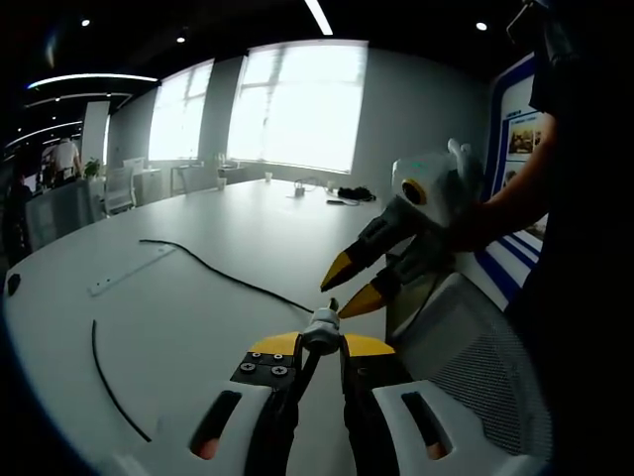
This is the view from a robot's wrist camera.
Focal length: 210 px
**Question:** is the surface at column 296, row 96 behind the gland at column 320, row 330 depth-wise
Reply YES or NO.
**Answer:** YES.

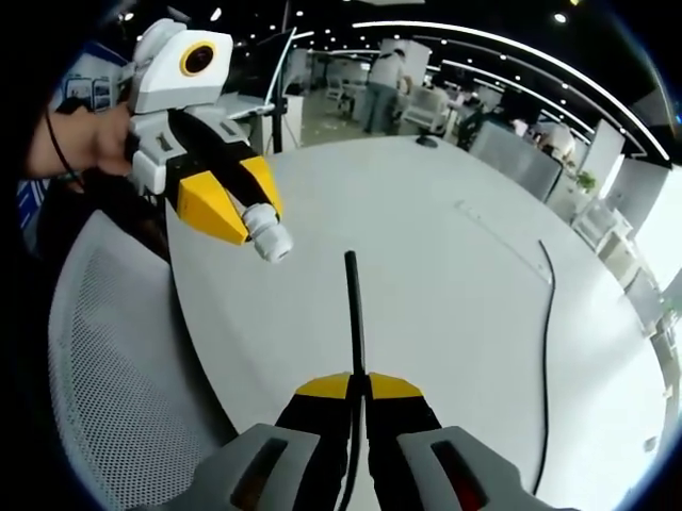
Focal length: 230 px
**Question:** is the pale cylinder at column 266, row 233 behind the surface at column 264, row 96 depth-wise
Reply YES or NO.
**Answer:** NO.

